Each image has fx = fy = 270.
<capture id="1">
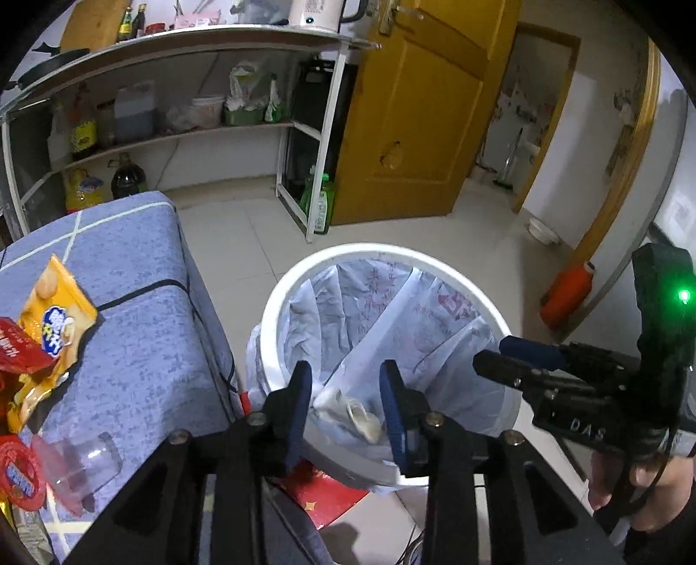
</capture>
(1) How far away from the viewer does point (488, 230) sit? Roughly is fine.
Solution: about 144 cm
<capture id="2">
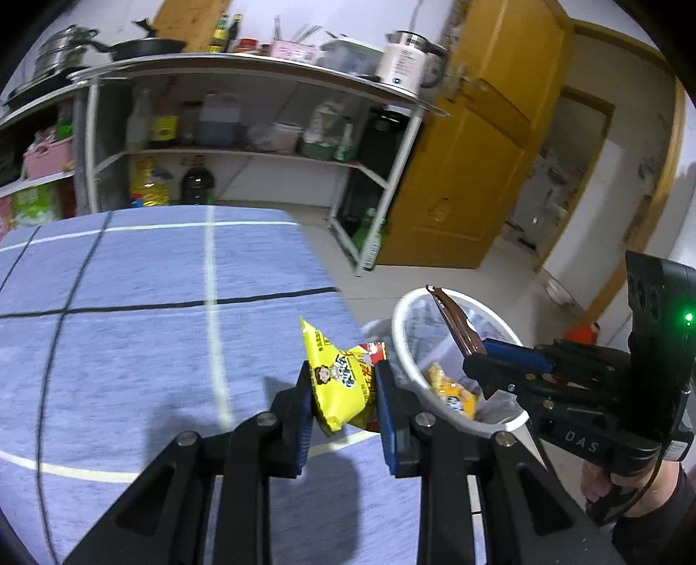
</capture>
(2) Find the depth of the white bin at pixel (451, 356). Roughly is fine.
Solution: about 42 cm
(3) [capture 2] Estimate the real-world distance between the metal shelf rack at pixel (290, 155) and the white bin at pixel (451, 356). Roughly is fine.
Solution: about 89 cm
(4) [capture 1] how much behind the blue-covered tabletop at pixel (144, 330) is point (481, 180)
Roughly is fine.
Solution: about 230 cm
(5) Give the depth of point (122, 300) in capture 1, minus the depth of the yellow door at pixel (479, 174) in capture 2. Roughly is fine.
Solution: -88 cm
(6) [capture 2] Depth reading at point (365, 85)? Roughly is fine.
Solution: about 59 cm
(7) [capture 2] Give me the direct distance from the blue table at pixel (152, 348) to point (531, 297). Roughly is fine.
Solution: about 201 cm
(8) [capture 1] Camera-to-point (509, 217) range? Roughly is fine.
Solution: about 178 cm
